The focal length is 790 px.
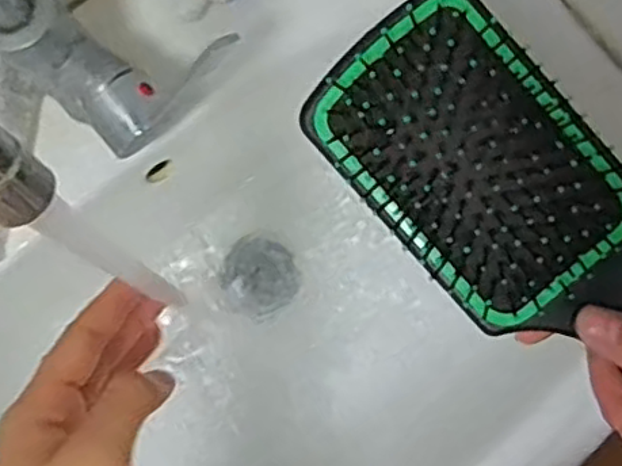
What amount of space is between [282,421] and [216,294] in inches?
4.33

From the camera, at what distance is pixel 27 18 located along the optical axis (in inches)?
16.87

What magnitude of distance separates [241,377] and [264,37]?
252 millimetres

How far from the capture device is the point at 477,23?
0.893ft

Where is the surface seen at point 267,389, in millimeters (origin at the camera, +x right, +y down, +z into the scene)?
(-31, 119, 604)

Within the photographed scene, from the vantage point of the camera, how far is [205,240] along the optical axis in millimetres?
645

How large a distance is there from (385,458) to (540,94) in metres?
0.371

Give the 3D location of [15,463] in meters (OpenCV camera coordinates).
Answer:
(-0.102, 0.081, 0.289)

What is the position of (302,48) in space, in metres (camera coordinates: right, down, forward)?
(-0.004, -0.125, 0.538)

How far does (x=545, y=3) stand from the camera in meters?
0.509

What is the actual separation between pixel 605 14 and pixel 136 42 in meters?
0.299

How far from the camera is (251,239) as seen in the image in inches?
24.59

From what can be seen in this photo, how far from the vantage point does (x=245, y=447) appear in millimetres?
599

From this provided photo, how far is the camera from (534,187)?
0.269 metres

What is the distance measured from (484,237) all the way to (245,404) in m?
0.369

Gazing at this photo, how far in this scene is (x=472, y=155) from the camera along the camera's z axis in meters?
0.273

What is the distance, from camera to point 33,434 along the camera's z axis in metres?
0.290

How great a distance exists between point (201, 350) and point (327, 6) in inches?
10.65
